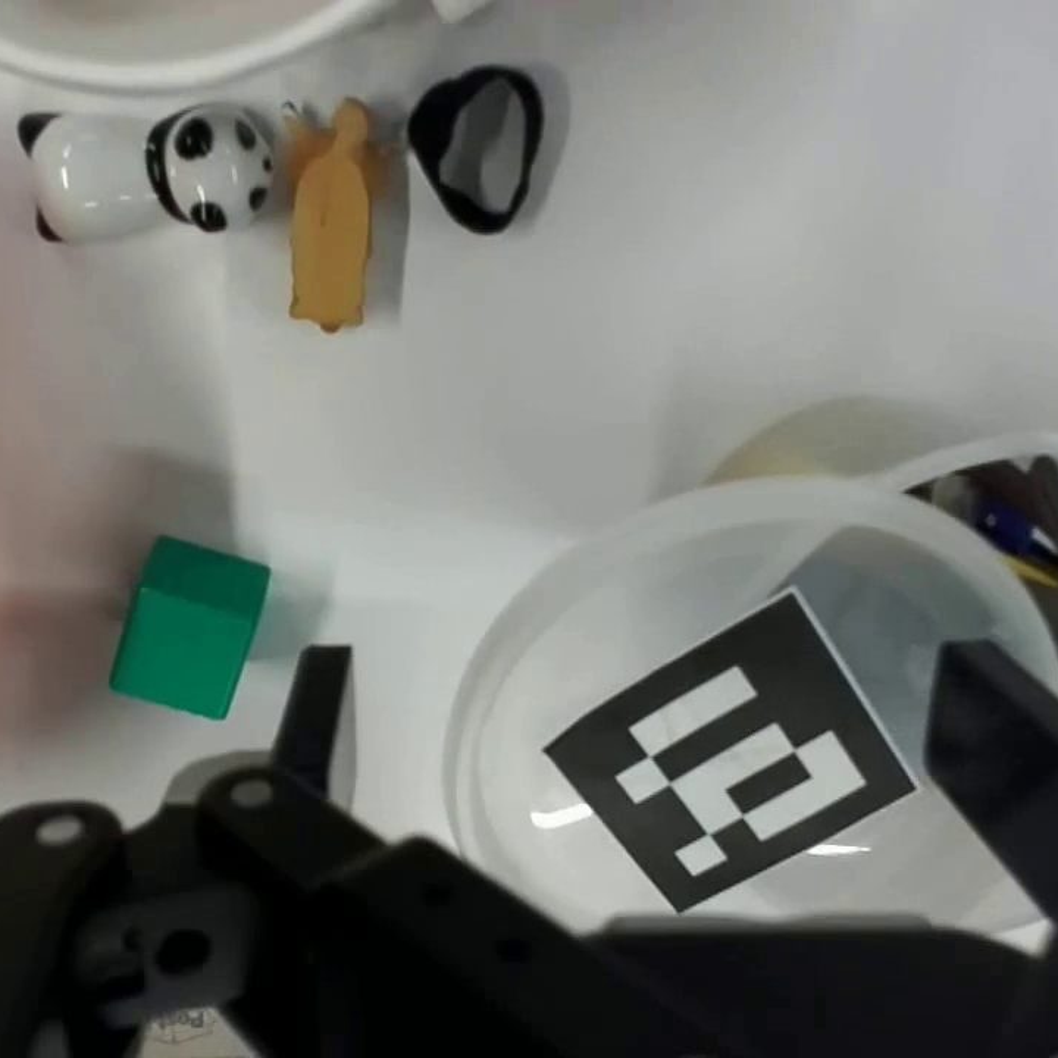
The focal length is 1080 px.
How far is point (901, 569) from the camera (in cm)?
20.5
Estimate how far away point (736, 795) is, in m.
0.224
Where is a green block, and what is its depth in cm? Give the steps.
Position in the image: (187, 631)
Endpoints: (167, 707), (213, 550)
Span in pixels = sqrt((213 - 167)^2 + (707 - 550)^2) = 164 px
Real span: about 3.9 cm
Depth = focal length * real span / span in pixels = 1080 * 3.9 / 164 = 25.7 cm
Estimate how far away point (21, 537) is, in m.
0.271
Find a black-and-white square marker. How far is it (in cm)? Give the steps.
Position in the image: (578, 748)
Endpoints: (610, 834), (853, 688)
Span in pixels = sqrt((853 - 610)^2 + (834 - 688)^2) = 283 px
Real span: about 5.8 cm
Depth = focal length * real span / span in pixels = 1080 * 5.8 / 283 = 22.1 cm
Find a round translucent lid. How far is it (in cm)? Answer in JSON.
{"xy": [510, 733], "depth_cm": 21.9}
